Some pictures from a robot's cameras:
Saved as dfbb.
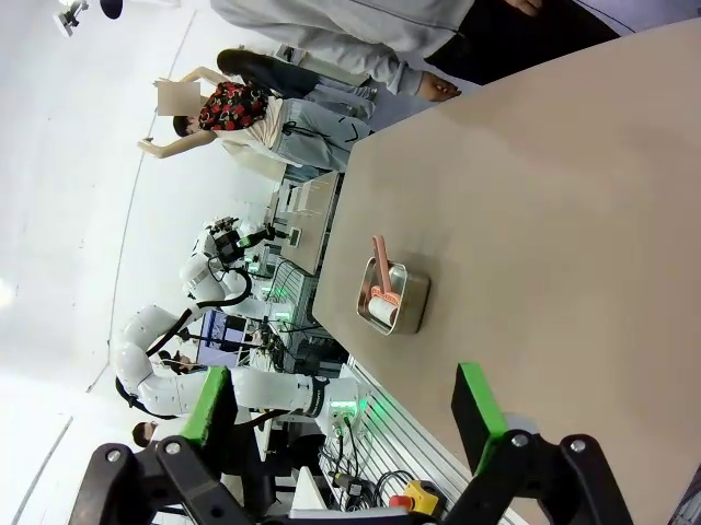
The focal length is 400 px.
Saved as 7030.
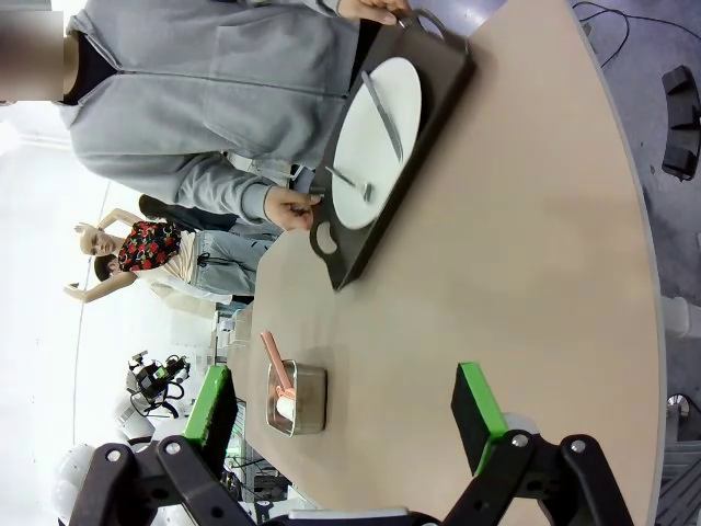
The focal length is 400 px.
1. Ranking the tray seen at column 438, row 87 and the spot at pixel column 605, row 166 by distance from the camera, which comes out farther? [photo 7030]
the tray seen at column 438, row 87
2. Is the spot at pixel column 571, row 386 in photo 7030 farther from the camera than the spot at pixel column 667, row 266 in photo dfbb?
no
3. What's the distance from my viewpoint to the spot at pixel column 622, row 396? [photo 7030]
0.20 m
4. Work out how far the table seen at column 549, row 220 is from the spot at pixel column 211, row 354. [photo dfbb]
3.05 m
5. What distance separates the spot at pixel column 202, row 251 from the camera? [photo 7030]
1.87 m
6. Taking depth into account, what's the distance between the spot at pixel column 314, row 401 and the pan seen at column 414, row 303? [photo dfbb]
0.59 m
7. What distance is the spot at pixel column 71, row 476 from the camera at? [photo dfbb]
2.59 m
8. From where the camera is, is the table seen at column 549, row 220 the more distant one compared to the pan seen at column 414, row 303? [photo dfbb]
no
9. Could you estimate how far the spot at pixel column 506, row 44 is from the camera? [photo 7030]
0.34 m
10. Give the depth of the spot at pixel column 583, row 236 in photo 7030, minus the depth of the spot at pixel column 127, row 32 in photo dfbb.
-3.70 m
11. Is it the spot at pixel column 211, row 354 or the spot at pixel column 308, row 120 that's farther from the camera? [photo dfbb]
the spot at pixel column 211, row 354
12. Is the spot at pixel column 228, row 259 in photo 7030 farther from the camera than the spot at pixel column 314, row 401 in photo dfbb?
yes
